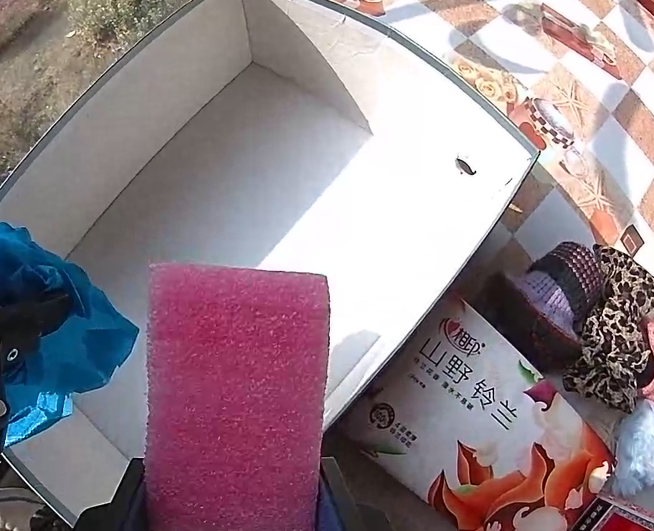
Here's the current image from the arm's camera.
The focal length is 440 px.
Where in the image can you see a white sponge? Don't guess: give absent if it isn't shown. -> absent
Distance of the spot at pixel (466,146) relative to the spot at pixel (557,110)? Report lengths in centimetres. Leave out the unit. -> 15.7
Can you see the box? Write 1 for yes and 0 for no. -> 1
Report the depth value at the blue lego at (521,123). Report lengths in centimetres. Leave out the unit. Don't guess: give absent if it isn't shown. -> absent
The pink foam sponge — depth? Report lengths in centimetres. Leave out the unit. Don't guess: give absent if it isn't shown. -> 9.7
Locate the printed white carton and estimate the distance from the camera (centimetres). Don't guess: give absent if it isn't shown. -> (480,418), 20.3 cm
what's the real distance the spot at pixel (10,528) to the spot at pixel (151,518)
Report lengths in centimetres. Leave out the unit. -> 71.0
